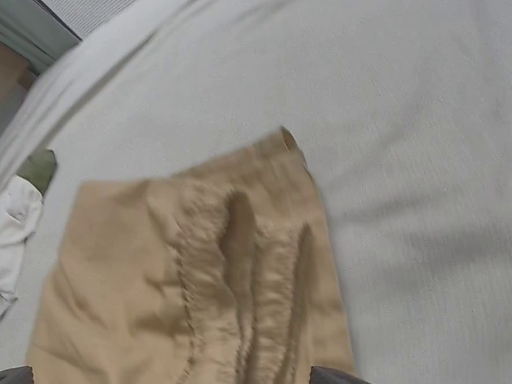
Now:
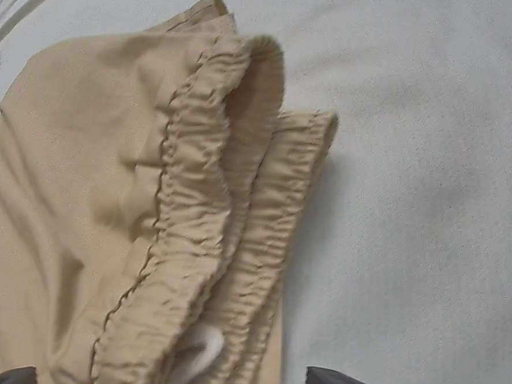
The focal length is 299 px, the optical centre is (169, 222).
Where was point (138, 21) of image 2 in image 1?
[201, 140]
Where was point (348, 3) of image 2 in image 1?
[410, 131]
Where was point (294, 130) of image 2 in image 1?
moved
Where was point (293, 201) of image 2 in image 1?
moved
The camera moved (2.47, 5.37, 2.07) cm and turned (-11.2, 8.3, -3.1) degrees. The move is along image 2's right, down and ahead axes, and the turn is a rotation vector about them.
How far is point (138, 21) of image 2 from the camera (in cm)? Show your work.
Same point in image 1: (201, 140)
Lens distortion: too large to triangulate
Depth by eye ≈ 24.7 cm
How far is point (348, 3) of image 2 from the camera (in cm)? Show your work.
Same point in image 1: (410, 131)
Lens distortion: too large to triangulate
Depth by eye ≈ 14.4 cm
